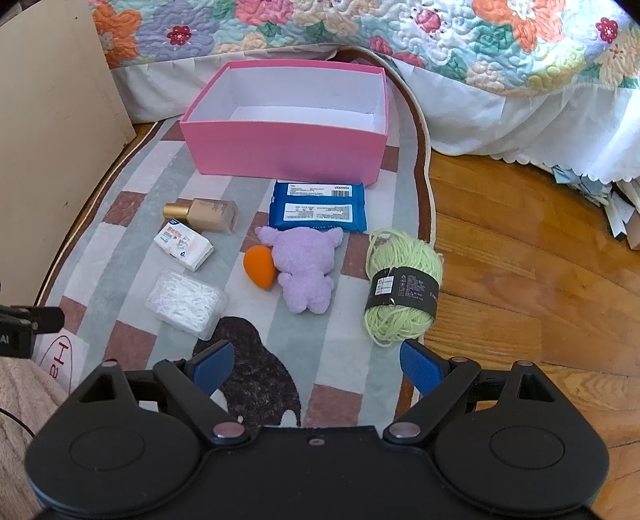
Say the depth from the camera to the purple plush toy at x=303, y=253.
12.4 inches
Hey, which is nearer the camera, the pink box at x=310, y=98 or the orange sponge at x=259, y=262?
the orange sponge
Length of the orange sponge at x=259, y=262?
2.0 inches
